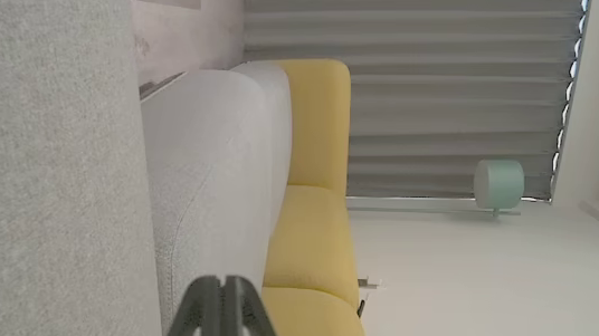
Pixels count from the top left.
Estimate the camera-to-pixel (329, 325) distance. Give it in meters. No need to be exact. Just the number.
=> 1.6
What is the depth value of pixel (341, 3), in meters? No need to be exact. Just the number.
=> 3.7
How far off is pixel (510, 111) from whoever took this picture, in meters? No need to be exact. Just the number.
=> 3.8
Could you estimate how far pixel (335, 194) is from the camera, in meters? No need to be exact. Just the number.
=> 2.9
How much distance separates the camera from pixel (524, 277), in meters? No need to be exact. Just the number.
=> 2.7
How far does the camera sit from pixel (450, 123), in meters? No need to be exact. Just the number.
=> 3.8
